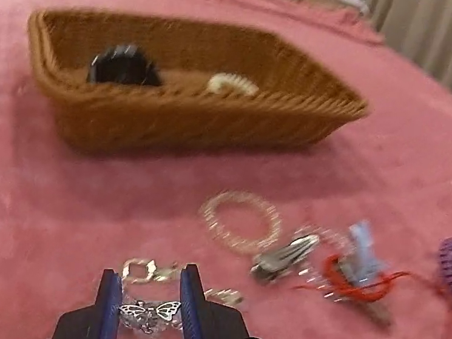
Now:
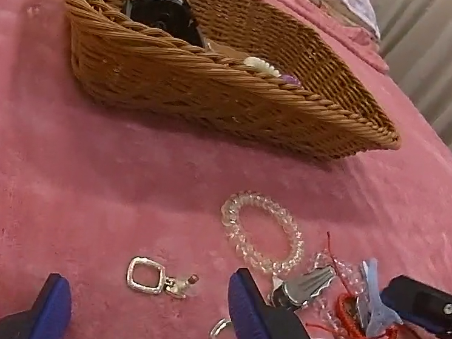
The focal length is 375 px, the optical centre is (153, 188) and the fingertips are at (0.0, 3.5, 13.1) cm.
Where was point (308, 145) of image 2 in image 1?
[281, 138]
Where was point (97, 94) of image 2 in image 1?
[84, 145]
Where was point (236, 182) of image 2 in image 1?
[213, 186]
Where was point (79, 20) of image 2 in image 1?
[50, 94]
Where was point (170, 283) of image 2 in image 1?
[158, 273]
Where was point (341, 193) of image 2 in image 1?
[325, 170]
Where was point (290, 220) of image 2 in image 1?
[266, 206]
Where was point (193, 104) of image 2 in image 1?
[160, 133]
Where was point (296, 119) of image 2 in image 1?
[255, 121]
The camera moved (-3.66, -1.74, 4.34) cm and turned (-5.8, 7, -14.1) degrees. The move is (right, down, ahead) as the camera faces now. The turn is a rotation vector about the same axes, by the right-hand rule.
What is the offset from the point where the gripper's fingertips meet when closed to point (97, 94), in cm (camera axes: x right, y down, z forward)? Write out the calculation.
In image 1: (84, 145)
Lens distortion: small
Corrected for the turn = (84, 145) rotated by (5.8, -7, 14.1) degrees = (52, 82)
Shift in x = 52 − 97 = -45 px
Pixels from centre = 52 − 153 = -101 px
Depth = (focal length × move right − pixels from centre × move ahead) ÷ shift = (375 × (-3.66) − (-101) × 4.34) ÷ (-45) = (-1372.5 − (-438.34)) ÷ (-45) = -934.16 ÷ (-45) = 20.8 cm
Right of the camera = (x − centre x) × depth ÷ focal length = (97 − 153) × 20.8 ÷ 375 = -3.1 cm
Down from the camera = (y − centre y) × depth ÷ focal length = (94 − 188) × 20.8 ÷ 375 = -5.2 cm
Offset = (right, down, depth) − fingertips = (-3.1, -5.2, 20.8) − (0.0, 3.5, 13.1) = (-3.1, -8.7, 7.7) cm
Would the fingertips close on that exact spot? no
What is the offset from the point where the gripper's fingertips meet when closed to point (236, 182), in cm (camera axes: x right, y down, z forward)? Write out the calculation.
In image 1: (213, 186)
Lens distortion: small
Corrected for the turn = (213, 186) rotated by (5.8, -7, 14.1) degrees = (171, 157)
Shift in x = 171 − 236 = -65 px
Pixels from centre = 171 − 153 = 18 px
Depth = (focal length × move right − pixels from centre × move ahead) ÷ shift = (375 × (-3.66) − 18 × 4.34) ÷ (-65) = (-1372.5 − 78.12) ÷ (-65) = -1450.62 ÷ (-65) = 22.3 cm
Right of the camera ≈ 5.1 cm
Down from the camera ≈ -0.3 cm
Offset = (right, down, depth) − fingertips = (5.1, -0.3, 22.3) − (0.0, 3.5, 13.1) = (5.1, -3.8, 9.2) cm
Would the fingertips close on that exact spot? no
